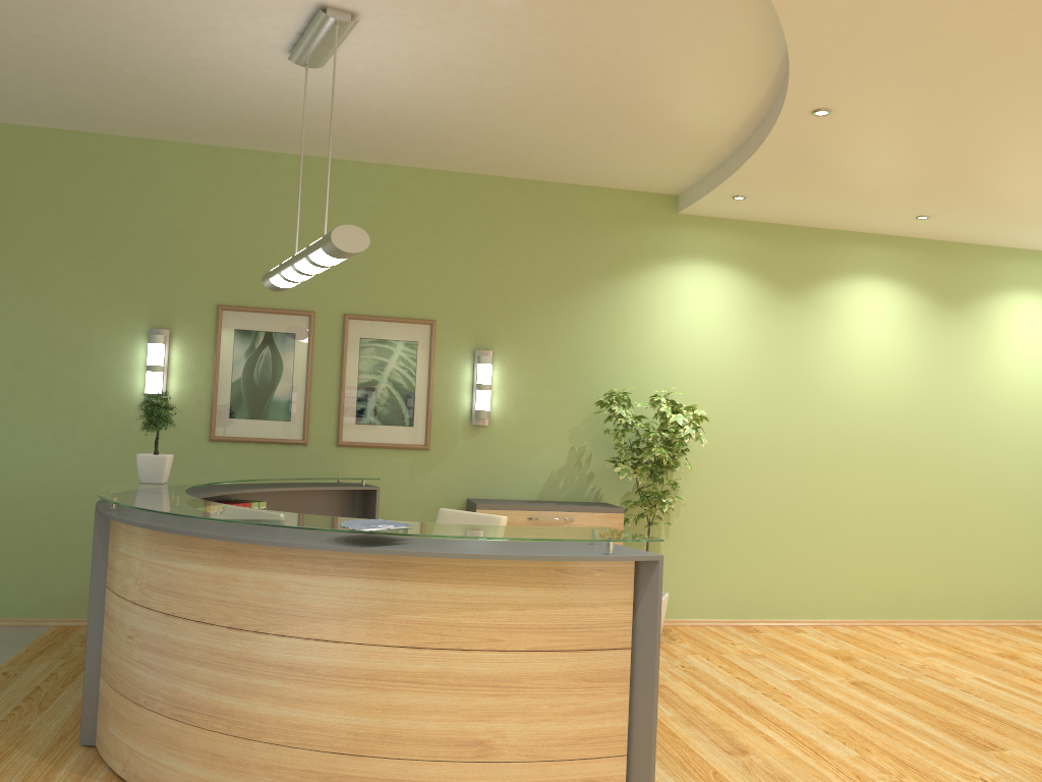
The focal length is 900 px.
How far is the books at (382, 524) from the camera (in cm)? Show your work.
Edge pixels: (346, 523), (409, 523)
Actual size: about 23.4 cm
Apparent size = 409 - 346 = 63 px
Distance from the camera = focal length * actual size / apparent size = 900 * 23.4 / 63 = 334.3 cm
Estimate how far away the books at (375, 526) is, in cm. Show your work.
Edge pixels: (340, 525), (410, 525)
Actual size: about 25.6 cm
Apparent size = 410 - 340 = 70 px
Distance from the camera = focal length * actual size / apparent size = 900 * 25.6 / 70 = 329.1 cm
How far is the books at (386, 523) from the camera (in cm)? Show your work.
Edge pixels: (359, 523), (409, 523)
Actual size: about 18.8 cm
Apparent size = 409 - 359 = 50 px
Distance from the camera = focal length * actual size / apparent size = 900 * 18.8 / 50 = 338.4 cm
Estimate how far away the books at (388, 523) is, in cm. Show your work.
Edge pixels: (361, 522), (410, 523)
Actual size: about 18.6 cm
Apparent size = sqrt((410 - 361)^2 + (523 - 522)^2) = 49 px
Distance from the camera = focal length * actual size / apparent size = 900 * 18.6 / 49 = 341.6 cm
